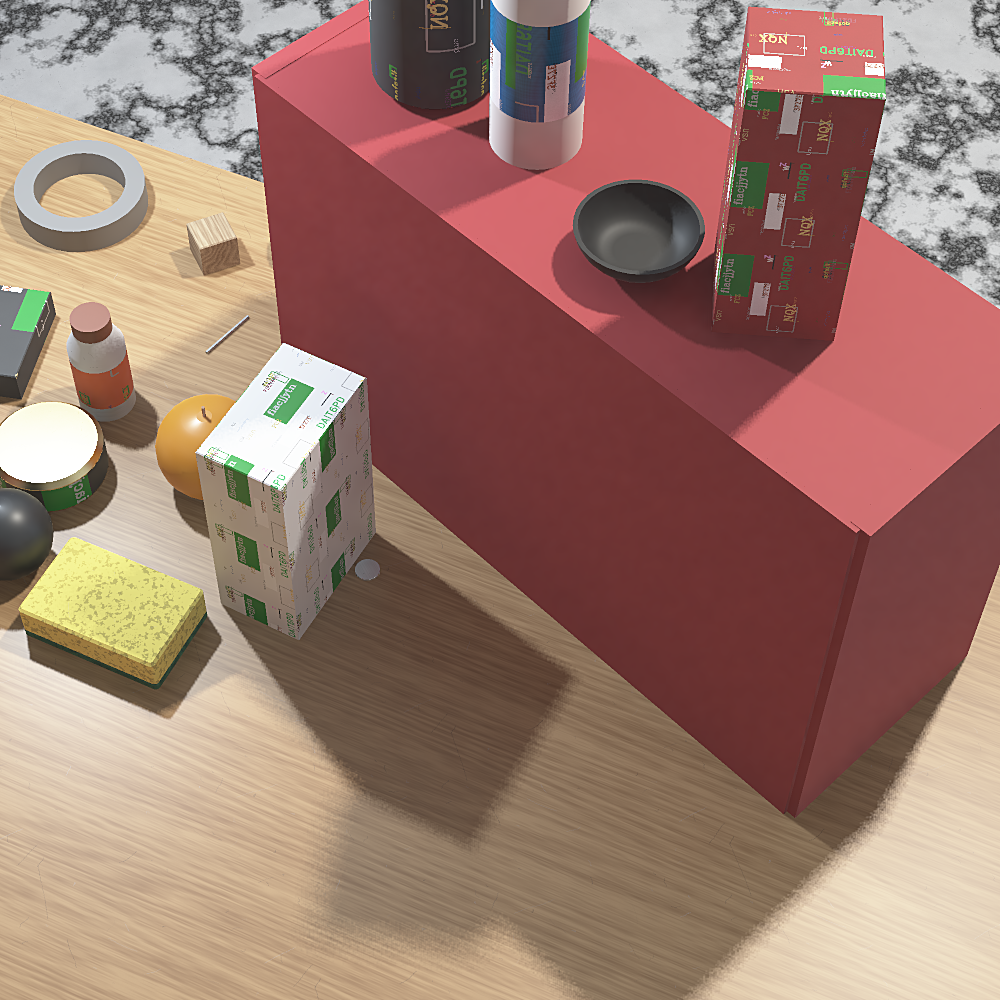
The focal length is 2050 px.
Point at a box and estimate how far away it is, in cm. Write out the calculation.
Pixel: (796, 170)
Edge pixels: (726, 163), (867, 183)
Span in the image = sqrt((867 - 726)^2 + (183 - 163)^2) = 142 px
Physical span: about 7.9 cm
Distance = focal length * physical span / span in the image = 2050 * 7.9 / 142 = 114.0 cm
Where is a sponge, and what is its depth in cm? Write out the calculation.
Pixel: (114, 612)
Edge pixels: (39, 580), (188, 644)
Span in the image = sqrt((188 - 39)^2 + (644 - 580)^2) = 162 px
Physical span: about 11.6 cm
Distance = focal length * physical span / span in the image = 2050 * 11.6 / 162 = 146.8 cm
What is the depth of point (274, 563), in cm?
140.3
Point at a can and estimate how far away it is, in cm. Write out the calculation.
Pixel: (53, 453)
Edge pixels: (54, 401), (54, 511)
Span in the image = 511 - 401 = 110 px
Physical span: about 8.7 cm
Distance = focal length * physical span / span in the image = 2050 * 8.7 / 110 = 162.1 cm
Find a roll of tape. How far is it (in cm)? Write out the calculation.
Pixel: (86, 227)
Edge pixels: (17, 208), (145, 183)
Span in the image = sqrt((145 - 17)^2 + (208 - 183)^2) = 130 px
Physical span: about 10.6 cm
Distance = focal length * physical span / span in the image = 2050 * 10.6 / 130 = 167.2 cm
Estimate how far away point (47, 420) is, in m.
1.543
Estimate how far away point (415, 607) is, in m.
1.488
